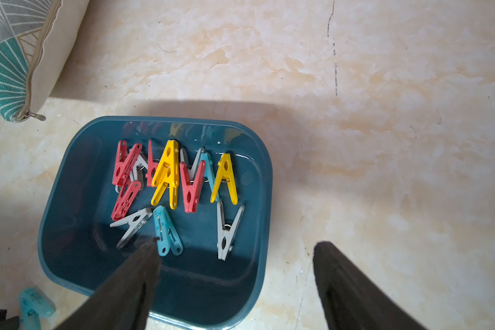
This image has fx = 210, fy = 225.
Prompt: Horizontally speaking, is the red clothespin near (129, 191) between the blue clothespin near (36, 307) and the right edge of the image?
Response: yes

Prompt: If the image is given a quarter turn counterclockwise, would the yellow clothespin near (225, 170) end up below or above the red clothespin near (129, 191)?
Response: above

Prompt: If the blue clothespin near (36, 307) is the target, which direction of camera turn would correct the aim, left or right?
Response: left

